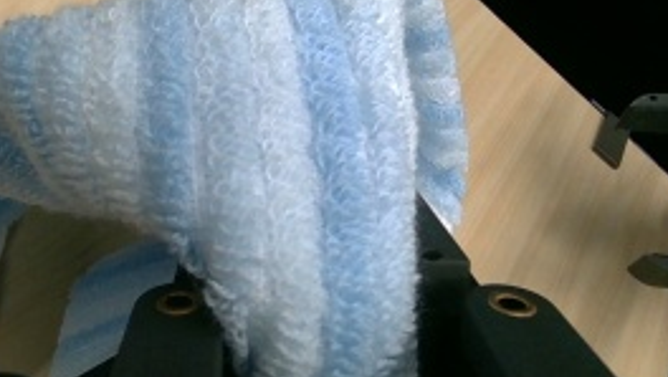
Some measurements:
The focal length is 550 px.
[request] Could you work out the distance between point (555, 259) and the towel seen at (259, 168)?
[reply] About 28.6 centimetres.
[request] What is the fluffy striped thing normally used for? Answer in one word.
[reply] Drying
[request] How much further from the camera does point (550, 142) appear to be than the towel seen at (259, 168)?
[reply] Just about 29.6 centimetres.
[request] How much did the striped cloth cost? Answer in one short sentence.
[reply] I can't tell its price from the photo.
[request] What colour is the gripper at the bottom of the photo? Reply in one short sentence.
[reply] The gripper is black.
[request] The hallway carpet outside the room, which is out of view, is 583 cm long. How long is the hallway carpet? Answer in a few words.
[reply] 583 cm
